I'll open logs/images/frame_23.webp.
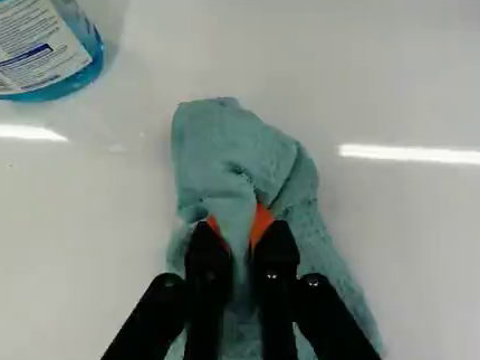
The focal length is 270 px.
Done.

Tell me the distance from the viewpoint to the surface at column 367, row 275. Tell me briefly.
Looks like 20.6 centimetres.
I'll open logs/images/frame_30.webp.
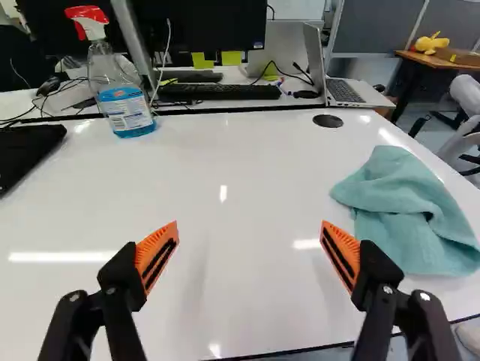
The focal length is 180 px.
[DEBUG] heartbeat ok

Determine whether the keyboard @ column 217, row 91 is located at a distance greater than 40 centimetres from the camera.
yes
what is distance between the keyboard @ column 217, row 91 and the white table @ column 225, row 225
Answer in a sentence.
They're about 54.7 centimetres apart.
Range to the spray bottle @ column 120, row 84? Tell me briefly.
39.4 centimetres.
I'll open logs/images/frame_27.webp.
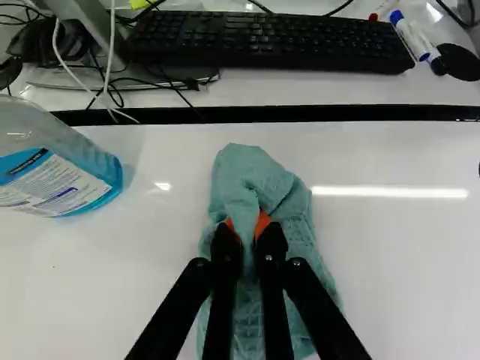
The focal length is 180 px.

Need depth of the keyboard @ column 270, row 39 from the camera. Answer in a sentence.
It's 27.4 centimetres away.
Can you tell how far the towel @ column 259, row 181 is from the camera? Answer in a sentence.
The depth is 15.3 centimetres.
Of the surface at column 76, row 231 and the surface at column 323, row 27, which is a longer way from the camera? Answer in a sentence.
The surface at column 323, row 27 is deeper.
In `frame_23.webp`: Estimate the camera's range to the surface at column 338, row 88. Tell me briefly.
24.3 centimetres, roughly.
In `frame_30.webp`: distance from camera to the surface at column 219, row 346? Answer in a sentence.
That's 18.0 centimetres.
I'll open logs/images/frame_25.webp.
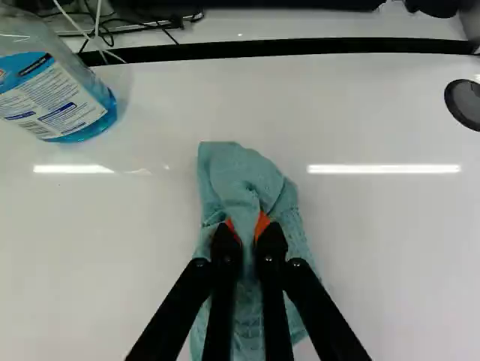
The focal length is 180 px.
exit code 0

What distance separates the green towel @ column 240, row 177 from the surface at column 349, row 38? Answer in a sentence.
They're about 31.3 centimetres apart.
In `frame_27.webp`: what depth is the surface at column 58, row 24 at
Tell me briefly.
Looks like 21.9 centimetres.
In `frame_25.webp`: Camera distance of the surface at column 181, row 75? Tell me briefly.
About 27.3 centimetres.
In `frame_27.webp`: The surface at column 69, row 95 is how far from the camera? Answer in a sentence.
It's roughly 28.0 centimetres from the lens.
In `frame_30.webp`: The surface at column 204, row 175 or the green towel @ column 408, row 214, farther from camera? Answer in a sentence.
My answer is the surface at column 204, row 175.
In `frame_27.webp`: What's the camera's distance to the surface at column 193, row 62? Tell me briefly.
Around 27.7 centimetres.
